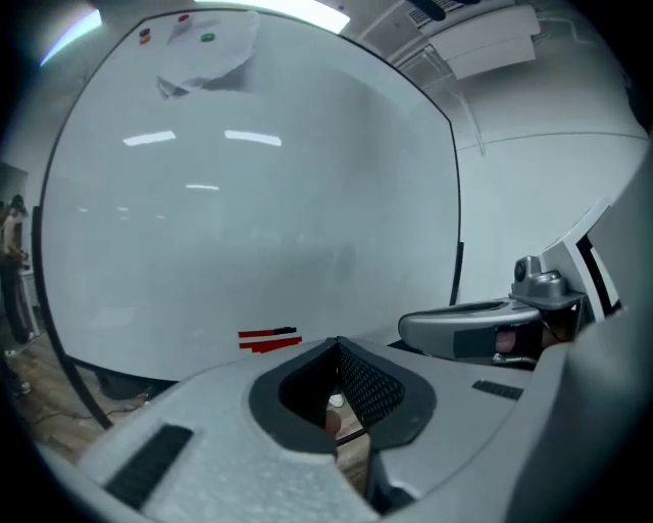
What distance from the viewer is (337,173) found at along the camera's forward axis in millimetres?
245

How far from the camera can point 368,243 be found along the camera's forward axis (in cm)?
29.1

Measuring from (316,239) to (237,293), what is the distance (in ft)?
0.480

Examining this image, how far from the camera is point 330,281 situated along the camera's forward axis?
0.265 m

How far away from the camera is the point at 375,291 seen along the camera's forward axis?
31.6 cm

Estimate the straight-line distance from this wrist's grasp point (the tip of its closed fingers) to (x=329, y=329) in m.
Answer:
0.183

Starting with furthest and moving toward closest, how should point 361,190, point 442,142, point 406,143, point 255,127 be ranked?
point 442,142
point 406,143
point 361,190
point 255,127

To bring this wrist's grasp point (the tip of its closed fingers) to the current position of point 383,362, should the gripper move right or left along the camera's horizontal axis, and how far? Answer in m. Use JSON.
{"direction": "right", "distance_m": 0.019}

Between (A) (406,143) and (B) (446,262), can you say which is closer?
(A) (406,143)

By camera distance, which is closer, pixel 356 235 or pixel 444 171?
pixel 356 235

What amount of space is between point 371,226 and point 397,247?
0.089m

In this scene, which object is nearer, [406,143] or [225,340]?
[225,340]

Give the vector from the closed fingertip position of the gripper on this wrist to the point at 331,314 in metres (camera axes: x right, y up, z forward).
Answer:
(-0.006, -0.044, 0.165)

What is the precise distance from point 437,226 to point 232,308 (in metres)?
0.539

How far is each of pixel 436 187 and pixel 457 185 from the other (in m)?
0.207

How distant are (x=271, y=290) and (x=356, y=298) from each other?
160 mm

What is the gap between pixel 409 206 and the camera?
1.103 feet

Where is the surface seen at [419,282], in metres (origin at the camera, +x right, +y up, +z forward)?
(0.250, -0.059, 0.391)

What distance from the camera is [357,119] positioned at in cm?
24.8

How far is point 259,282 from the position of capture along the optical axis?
0.702 ft

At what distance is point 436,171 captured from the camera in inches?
15.15

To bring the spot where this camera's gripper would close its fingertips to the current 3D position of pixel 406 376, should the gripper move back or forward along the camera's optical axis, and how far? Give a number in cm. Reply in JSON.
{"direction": "back", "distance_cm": 5.8}

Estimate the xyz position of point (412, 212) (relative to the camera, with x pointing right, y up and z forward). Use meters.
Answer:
(0.204, 0.118, 0.344)

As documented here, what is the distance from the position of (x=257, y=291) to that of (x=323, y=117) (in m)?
0.319

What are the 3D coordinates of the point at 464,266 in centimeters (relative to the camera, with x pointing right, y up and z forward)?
(55.0, -2.0, 51.1)

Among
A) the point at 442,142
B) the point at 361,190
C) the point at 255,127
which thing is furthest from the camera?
the point at 442,142

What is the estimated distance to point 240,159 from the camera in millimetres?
178
